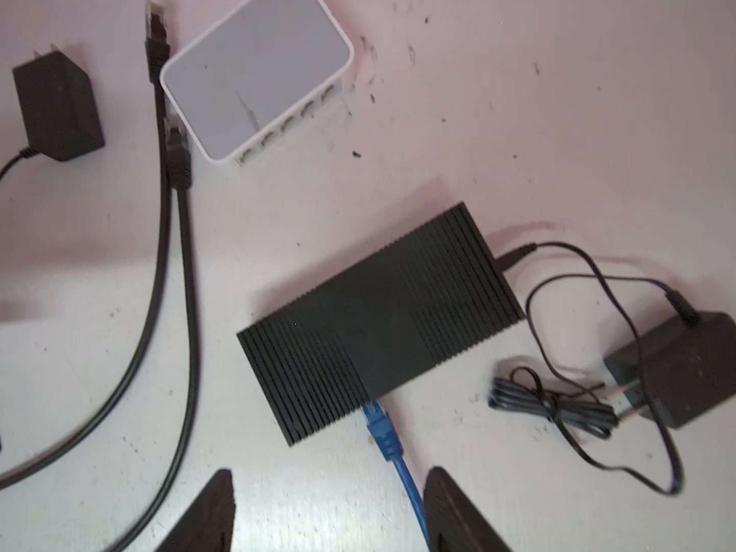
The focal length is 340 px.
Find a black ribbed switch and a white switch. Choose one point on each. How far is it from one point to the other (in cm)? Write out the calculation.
Black ribbed switch: at (377, 320), depth: about 18.4 cm
White switch: at (257, 77), depth: about 20.0 cm
Difference across the image: about 14.8 cm
Depth difference = 20.0 - 18.4 = 1.6 cm
Total distance = sqrt(difference across the image^2 + depth difference^2) = sqrt(14.8^2 + 1.6^2) = 14.9 cm
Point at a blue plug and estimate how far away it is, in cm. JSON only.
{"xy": [381, 428], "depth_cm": 19.1}
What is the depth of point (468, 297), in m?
0.179
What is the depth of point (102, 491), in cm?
22.6
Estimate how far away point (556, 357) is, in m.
0.197
